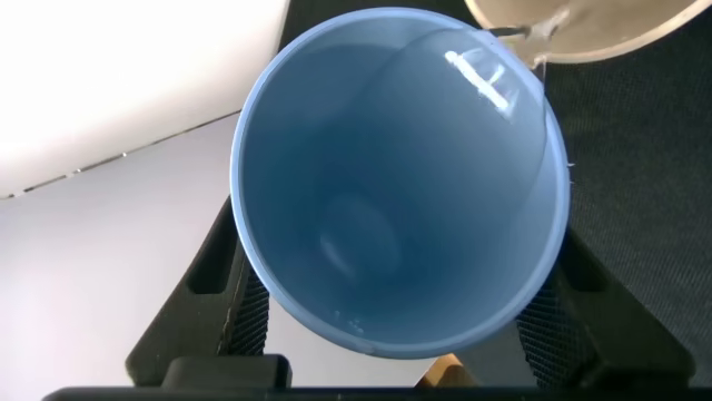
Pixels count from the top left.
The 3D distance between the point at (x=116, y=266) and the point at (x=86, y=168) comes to 12.1 centimetres.
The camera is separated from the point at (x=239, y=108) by 48.5 centimetres.
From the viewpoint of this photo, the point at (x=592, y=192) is 22.1 centimetres away.
